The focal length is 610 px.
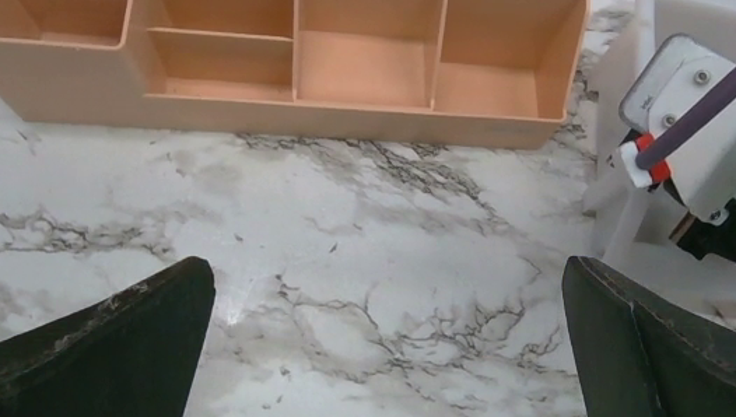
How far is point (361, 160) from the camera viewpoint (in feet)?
1.258

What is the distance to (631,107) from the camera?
23.4 centimetres

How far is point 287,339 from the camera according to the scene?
1.136ft

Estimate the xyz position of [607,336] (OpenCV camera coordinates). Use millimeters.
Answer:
(47, 25, 115)

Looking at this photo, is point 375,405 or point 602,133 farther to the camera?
point 602,133

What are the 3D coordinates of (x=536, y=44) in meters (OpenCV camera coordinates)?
(0.109, -0.107, 0.382)

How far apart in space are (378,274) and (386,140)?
0.087 meters

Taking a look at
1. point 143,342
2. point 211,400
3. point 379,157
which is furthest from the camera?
point 379,157

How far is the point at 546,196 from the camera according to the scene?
0.386 meters

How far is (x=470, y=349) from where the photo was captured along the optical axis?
35.2 cm

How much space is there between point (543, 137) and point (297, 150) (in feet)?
0.511

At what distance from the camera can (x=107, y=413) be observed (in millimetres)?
101

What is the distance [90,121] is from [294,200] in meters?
0.128

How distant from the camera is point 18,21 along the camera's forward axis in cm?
36.2

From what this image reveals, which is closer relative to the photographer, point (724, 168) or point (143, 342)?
point (143, 342)

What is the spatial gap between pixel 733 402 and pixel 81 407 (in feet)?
0.294

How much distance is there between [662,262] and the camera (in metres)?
0.334

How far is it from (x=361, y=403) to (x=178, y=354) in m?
0.225

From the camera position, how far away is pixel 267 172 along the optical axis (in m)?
0.376

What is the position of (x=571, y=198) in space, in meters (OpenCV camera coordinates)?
(0.134, -0.007, 0.387)

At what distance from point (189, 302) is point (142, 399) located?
0.027 meters

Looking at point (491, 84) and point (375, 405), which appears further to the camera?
point (491, 84)

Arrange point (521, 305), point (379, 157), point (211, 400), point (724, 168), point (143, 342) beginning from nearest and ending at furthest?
point (143, 342) → point (724, 168) → point (211, 400) → point (521, 305) → point (379, 157)
